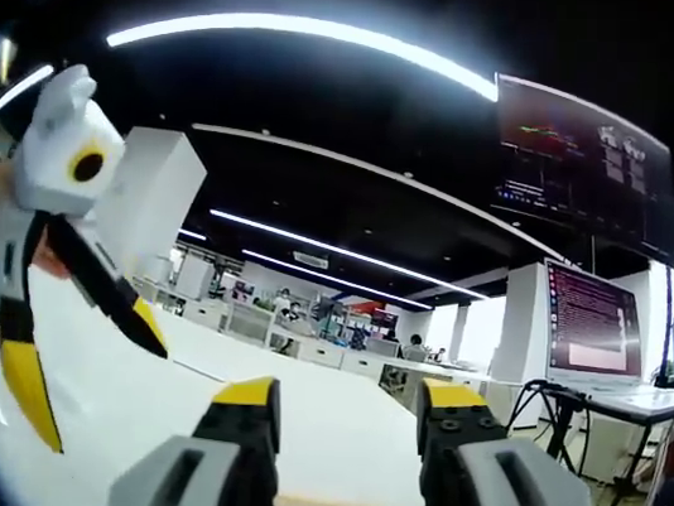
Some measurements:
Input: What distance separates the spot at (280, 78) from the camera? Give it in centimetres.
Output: 203 centimetres
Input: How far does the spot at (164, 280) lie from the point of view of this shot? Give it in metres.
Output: 2.48 metres
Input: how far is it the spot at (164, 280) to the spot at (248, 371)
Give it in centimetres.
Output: 253 centimetres
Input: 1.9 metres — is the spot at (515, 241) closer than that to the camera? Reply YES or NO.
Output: NO
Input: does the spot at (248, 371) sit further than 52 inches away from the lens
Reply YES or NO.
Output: NO
